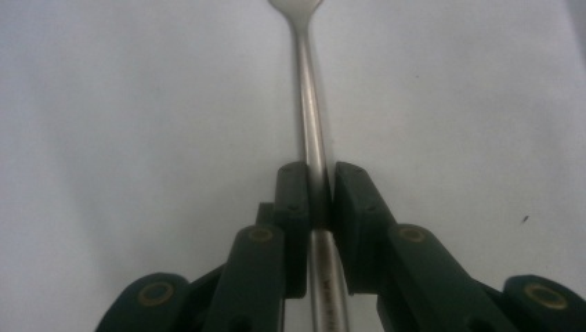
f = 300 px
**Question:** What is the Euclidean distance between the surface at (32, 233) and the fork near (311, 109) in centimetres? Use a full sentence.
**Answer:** The fork near (311, 109) lies at a distance from the surface at (32, 233) of about 11.3 centimeters.

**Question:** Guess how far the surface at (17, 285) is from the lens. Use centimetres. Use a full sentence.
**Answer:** Relative to the camera, the surface at (17, 285) sits at a depth of 11.2 centimeters.

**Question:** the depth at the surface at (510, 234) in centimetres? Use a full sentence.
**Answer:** Relative to the camera, the surface at (510, 234) sits at a depth of 11.0 centimeters.

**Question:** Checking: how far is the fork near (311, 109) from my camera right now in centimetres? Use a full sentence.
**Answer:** The estimated depth of the fork near (311, 109) from the camera is 10.7 centimeters.

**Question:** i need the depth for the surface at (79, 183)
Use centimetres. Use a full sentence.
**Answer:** The surface at (79, 183) has a depth from the camera of 11.0 centimeters.

